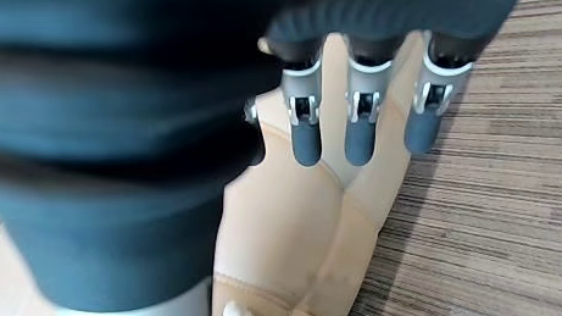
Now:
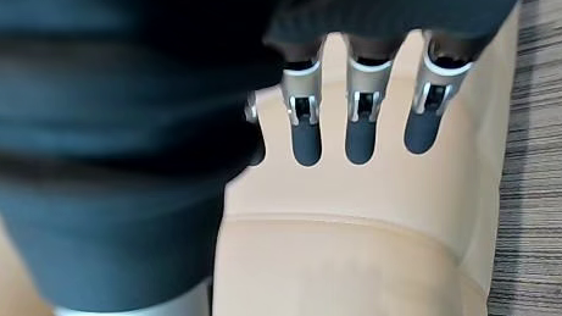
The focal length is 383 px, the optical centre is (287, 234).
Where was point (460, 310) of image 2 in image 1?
[329, 216]
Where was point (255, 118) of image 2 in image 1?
on the gripper
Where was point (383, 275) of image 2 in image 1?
hidden
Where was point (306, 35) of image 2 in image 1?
on the gripper
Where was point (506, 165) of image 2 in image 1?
hidden
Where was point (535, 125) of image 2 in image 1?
[471, 90]
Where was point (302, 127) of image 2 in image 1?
on the gripper
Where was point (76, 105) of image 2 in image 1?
on the gripper
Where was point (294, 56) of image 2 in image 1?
on the gripper
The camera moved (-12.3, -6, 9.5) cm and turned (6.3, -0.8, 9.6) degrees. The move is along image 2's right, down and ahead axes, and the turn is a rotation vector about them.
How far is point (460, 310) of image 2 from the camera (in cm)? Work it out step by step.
In image 1: (329, 216)
Lens distortion: small
With the camera's turn undone = (329, 216) rotated by (-6.3, 0.8, -9.6) degrees = (334, 251)
Shift in x = 334 − 460 = -126 px
Pixels from centre = 334 − 287 = 47 px
Depth = (focal length × move right − pixels from centre × move ahead) ÷ shift = (383 × (-12.3) − 47 × 9.5) ÷ (-126) = (-4710.9 − 446.5) ÷ (-126) = -5157.4 ÷ (-126) = 40.9 cm
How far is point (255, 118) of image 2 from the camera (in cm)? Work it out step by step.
In image 1: it moves with the camera, so can't triangulate
Estimated depth ≈ 7.7 cm
